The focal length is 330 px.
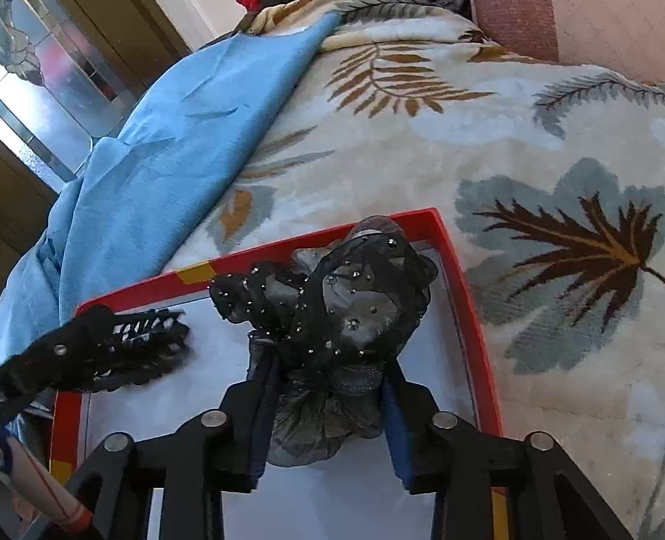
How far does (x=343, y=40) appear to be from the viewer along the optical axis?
0.307 m

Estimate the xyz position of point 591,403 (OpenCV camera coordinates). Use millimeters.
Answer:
(111, 57, 100)

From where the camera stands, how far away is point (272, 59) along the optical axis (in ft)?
1.059

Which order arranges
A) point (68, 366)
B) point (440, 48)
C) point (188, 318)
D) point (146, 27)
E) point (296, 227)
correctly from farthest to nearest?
point (146, 27) > point (440, 48) > point (296, 227) > point (188, 318) > point (68, 366)

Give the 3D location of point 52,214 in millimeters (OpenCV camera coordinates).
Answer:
(-415, -84, 355)

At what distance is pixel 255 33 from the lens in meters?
0.407

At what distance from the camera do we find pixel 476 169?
0.608 feet

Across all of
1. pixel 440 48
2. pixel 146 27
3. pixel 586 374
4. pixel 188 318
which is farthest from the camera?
pixel 146 27

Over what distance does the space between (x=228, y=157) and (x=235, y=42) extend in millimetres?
275

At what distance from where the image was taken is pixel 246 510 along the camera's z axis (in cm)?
11.9

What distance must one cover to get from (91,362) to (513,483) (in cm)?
19.7

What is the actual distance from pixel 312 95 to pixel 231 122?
85 millimetres

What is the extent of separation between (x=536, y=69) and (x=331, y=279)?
11.82 inches

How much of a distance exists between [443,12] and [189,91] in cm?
35.0

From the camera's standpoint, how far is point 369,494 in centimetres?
11.1

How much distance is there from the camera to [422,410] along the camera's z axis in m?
0.083

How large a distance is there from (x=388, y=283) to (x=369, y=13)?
38.7 centimetres

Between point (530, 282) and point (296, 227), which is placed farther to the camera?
point (296, 227)

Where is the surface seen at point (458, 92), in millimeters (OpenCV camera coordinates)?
(106, -148, 233)

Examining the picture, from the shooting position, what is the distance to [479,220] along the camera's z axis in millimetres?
167

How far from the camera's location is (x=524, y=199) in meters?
0.163

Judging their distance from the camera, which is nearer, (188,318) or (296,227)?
(188,318)

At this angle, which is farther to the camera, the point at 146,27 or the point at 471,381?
the point at 146,27
